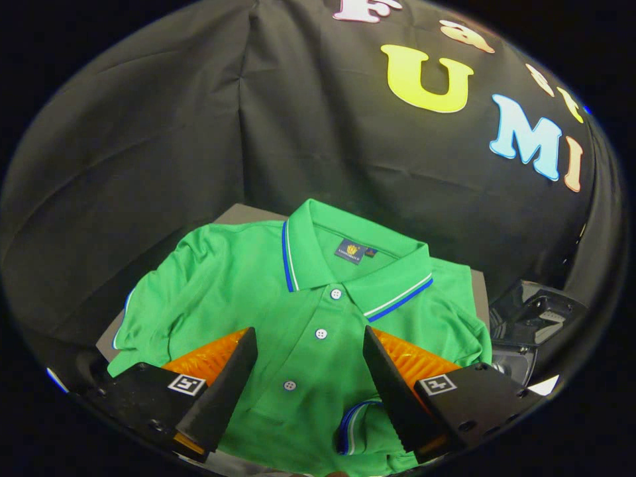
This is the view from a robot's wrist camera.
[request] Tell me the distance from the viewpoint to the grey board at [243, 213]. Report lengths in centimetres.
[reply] ~32.2cm
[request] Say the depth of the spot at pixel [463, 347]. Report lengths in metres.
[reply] ~0.150m
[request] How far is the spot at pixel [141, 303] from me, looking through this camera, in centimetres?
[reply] ~15.5cm
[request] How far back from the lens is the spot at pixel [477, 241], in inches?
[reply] ~28.3in
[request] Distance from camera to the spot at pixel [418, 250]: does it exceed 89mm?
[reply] yep
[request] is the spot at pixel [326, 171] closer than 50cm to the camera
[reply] nope
